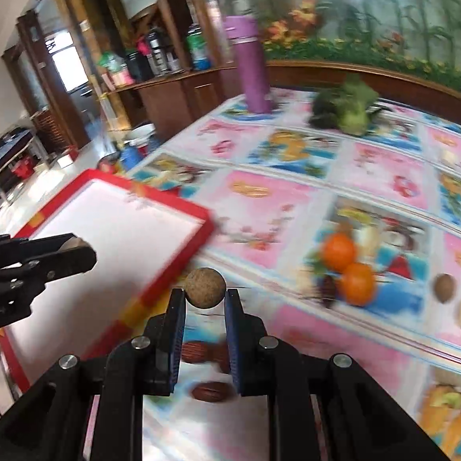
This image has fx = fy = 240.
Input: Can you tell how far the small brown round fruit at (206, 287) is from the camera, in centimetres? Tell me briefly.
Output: 11.8 centimetres or so.
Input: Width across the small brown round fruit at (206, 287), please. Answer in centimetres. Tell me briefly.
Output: Somewhere near 2.1 centimetres.
